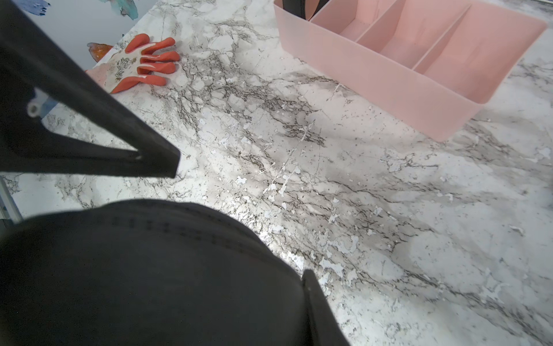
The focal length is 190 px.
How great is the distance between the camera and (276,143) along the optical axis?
0.286 m

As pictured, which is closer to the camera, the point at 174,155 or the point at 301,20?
the point at 174,155

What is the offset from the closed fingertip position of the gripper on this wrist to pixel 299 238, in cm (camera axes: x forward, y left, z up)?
(14.2, -2.6, -2.5)

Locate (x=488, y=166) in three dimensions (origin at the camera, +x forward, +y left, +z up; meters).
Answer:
(0.221, -0.241, 0.006)

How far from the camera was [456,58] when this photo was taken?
264mm

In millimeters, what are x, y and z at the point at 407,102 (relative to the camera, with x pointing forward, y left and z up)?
(232, -155, 78)

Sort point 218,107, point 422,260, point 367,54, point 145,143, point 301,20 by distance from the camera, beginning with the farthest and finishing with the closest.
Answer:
point 218,107 → point 301,20 → point 367,54 → point 422,260 → point 145,143

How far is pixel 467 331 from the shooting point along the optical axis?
181 mm

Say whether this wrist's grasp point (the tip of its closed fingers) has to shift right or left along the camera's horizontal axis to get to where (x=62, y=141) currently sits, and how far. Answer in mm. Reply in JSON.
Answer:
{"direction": "left", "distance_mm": 85}

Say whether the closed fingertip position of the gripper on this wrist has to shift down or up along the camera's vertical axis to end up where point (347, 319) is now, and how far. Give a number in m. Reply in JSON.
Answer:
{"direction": "down", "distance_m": 0.093}

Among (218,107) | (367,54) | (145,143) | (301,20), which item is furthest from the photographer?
(218,107)

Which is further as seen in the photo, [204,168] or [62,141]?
[204,168]

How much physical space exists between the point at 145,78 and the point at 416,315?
1.690 feet

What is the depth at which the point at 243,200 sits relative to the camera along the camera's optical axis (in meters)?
0.267

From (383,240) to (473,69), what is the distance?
24.7cm

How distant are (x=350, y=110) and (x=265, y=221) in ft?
0.619

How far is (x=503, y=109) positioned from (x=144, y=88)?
57.1cm

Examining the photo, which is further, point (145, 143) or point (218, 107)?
point (218, 107)

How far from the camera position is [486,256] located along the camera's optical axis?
0.196 meters

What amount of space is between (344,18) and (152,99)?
0.365 m

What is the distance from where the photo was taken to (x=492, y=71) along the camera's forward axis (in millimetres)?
243

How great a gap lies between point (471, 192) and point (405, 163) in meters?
0.071

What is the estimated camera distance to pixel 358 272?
213mm

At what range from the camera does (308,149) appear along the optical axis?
0.895 feet

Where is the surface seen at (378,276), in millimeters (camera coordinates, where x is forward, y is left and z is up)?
(208, -108, -105)

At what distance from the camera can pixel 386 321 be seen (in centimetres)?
19.5

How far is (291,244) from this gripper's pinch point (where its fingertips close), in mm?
145
